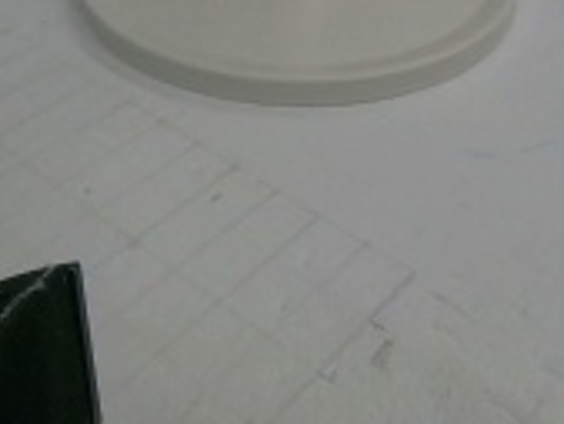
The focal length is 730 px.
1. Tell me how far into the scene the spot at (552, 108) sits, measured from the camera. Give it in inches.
Roughly 11.2 inches.
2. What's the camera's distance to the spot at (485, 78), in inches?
I'd estimate 11.8 inches.
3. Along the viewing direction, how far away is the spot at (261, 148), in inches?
Looks like 10.6 inches.
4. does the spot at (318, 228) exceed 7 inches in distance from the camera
Yes.
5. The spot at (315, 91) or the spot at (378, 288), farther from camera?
Looks like the spot at (315, 91).
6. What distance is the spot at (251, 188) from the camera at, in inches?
The spot at (251, 188) sits about 10.0 inches away.
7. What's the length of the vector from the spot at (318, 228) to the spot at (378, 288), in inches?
It comes to 1.2 inches.
